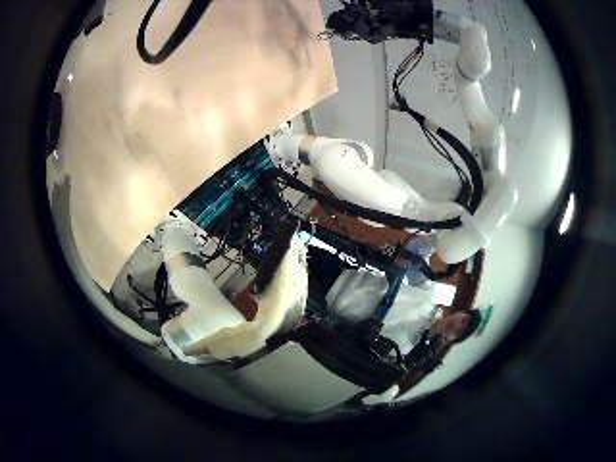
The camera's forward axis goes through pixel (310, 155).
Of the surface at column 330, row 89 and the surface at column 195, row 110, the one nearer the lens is the surface at column 195, row 110.
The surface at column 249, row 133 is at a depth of 37.2 centimeters.
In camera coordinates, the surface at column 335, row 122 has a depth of 135.3 centimeters.
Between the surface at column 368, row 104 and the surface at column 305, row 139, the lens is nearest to the surface at column 305, row 139.
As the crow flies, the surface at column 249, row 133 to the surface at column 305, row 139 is 15.9 centimeters.
